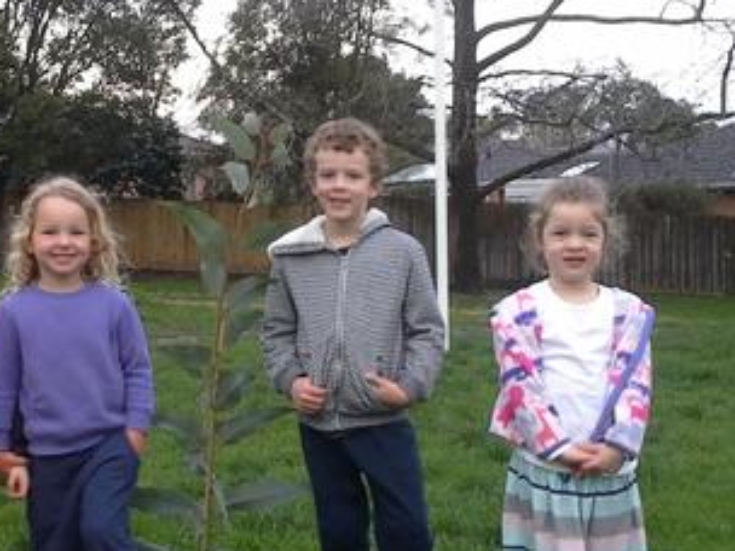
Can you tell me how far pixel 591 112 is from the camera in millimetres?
23169

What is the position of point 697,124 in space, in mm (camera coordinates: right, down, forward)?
(5088, -2331, 23013)

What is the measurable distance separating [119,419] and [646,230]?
27.3m

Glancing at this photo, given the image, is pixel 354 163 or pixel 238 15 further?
pixel 238 15

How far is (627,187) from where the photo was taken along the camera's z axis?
99.6ft

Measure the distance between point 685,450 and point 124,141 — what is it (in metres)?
21.9

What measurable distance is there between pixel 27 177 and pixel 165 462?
2037cm

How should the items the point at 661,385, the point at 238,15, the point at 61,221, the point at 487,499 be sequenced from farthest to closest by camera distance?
the point at 238,15, the point at 661,385, the point at 487,499, the point at 61,221

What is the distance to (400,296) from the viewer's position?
4195 mm

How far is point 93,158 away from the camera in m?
28.3

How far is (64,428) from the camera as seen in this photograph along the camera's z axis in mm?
3973

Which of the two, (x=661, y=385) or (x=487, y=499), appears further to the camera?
(x=661, y=385)

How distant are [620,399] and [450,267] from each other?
23.5 meters

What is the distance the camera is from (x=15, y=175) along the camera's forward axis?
2726 centimetres

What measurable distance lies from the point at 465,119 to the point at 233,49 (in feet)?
15.5

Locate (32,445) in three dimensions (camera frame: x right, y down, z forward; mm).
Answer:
(-944, 481, 4010)

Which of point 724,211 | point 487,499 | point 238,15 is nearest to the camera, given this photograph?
point 487,499

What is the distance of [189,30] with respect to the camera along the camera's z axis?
28.4 meters

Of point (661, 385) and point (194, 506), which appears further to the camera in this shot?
point (661, 385)

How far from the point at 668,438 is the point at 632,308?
16.3 ft

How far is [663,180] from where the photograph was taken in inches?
1243

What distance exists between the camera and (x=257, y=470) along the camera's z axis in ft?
25.8

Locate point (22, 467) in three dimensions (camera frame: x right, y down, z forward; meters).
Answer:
(-0.97, 0.54, 3.98)
